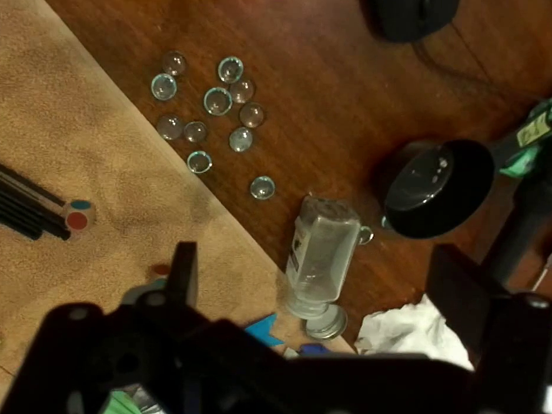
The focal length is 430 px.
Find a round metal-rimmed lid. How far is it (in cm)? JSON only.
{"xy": [324, 327], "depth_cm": 42.5}
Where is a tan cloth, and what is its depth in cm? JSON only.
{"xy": [29, 97], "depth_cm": 31.3}
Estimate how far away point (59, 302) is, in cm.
39.0
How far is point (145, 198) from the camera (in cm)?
35.5
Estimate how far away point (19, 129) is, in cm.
32.3
